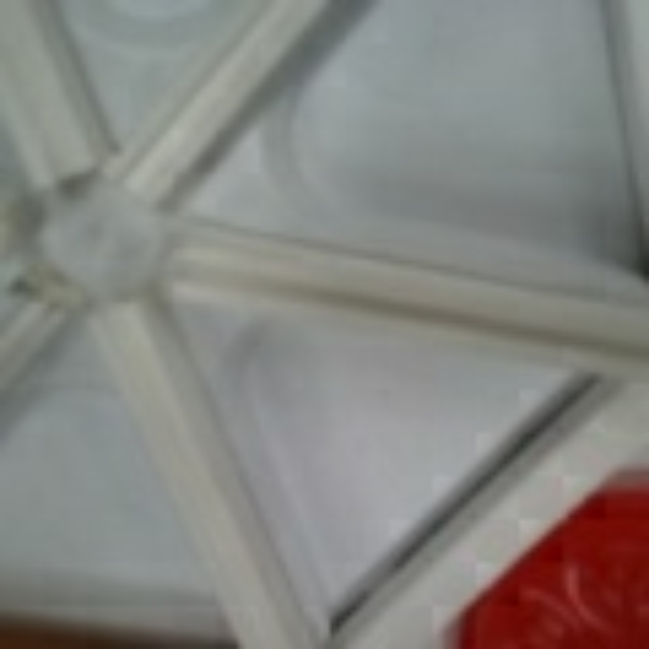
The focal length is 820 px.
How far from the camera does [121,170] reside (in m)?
0.105

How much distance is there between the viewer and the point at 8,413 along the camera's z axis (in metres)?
0.132

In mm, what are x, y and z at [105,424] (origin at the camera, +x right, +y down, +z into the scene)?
(-41, 12, 137)

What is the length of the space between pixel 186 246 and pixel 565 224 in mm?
57

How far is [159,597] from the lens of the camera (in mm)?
149

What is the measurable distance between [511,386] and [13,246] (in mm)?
79

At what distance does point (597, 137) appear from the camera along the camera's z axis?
121 mm

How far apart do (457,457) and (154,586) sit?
59 mm

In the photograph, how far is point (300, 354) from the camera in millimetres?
133

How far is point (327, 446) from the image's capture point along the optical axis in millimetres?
139

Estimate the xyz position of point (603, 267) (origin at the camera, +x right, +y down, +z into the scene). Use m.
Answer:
(0.039, -0.013, 0.128)

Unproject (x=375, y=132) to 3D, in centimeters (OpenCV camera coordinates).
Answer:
(0.4, -3.2, 12.0)

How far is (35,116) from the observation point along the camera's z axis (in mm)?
100

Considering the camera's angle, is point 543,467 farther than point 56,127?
Yes

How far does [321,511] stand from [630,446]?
52 mm

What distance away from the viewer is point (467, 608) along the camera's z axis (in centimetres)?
14.6

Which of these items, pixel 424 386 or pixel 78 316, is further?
pixel 424 386

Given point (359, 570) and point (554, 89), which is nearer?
point (554, 89)

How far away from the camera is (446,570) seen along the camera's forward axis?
0.455 feet

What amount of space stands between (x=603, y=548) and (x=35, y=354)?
95 mm

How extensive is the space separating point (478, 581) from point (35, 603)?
0.079m
